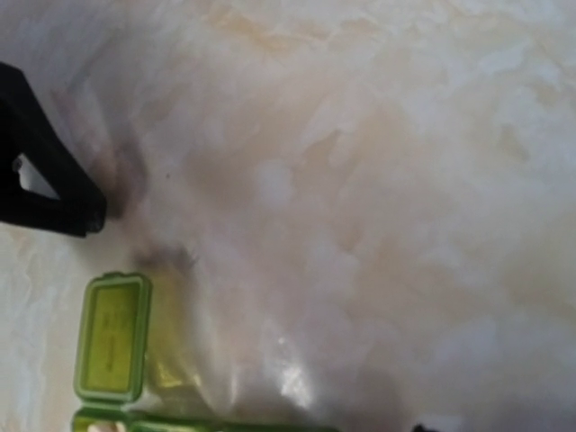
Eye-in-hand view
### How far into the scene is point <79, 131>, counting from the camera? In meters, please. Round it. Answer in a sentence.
The distance between the lens and point <79, 131> is 0.20 m.

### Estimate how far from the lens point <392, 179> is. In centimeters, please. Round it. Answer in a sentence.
Seen from the camera, point <392, 179> lies at a depth of 13 cm.

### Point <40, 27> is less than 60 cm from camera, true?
yes

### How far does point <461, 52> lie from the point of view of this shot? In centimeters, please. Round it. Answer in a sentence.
Point <461, 52> appears at a camera distance of 13 cm.

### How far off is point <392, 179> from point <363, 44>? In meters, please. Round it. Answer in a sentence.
Measured in 3D, the distance from point <363, 44> to point <392, 179> is 0.05 m.

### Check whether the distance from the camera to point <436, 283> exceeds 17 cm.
no

